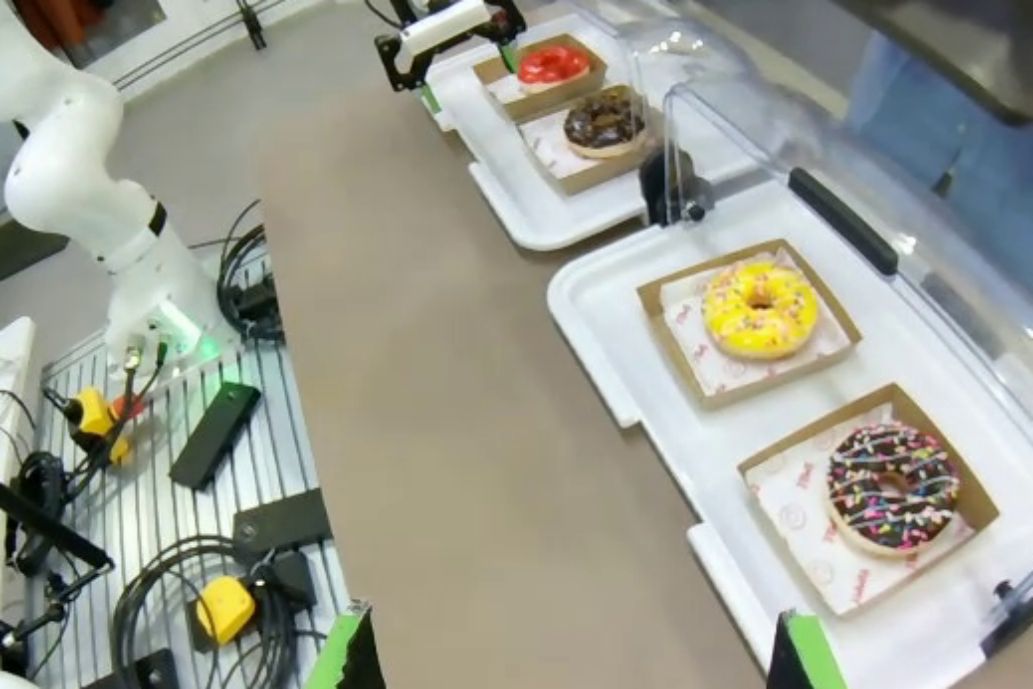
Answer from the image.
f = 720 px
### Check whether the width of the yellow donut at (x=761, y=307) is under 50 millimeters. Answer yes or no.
no

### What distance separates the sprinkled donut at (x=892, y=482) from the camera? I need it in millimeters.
It's 435 millimeters away.

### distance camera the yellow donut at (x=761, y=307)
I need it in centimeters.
That's 55.9 centimeters.

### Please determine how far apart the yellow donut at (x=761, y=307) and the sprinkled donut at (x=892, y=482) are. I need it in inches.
Close to 7.5 inches.

